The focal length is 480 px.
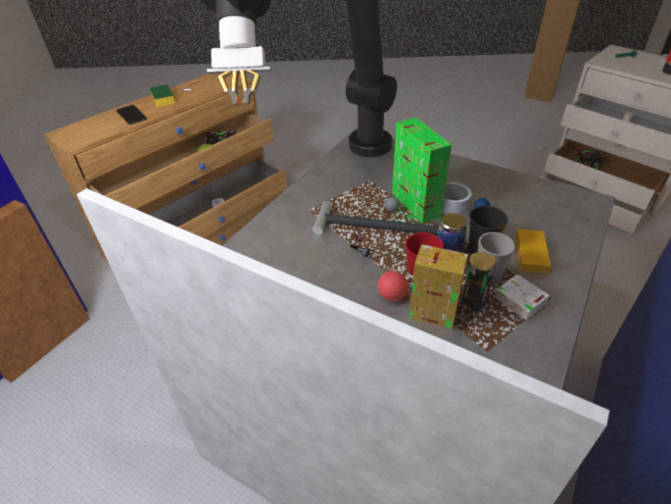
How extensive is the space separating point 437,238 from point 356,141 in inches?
21.74

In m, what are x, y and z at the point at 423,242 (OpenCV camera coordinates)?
(0.208, -0.022, 1.132)

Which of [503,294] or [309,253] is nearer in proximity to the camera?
[503,294]

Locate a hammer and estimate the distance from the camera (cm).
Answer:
(367, 223), 124.4 cm

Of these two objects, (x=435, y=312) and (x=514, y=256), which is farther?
(x=514, y=256)

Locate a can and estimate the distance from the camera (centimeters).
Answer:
[478,280], 97.6 centimeters

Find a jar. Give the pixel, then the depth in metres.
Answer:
(453, 231), 1.099 metres

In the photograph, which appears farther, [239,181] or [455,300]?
[239,181]

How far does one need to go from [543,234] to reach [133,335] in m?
1.493

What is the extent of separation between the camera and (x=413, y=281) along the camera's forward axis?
957 mm

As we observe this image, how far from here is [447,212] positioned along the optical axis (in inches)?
50.49

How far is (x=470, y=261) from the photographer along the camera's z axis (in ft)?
3.186

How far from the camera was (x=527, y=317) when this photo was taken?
3.331ft

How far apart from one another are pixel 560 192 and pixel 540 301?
47.2 centimetres

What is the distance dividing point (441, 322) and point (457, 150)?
1.983 meters

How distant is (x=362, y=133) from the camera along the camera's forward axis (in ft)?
4.920

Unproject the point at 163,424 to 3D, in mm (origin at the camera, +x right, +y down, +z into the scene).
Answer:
(-559, 557, 1591)

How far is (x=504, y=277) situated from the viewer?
43.86 inches

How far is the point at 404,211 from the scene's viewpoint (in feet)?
4.294

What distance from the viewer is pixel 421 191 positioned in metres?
1.217
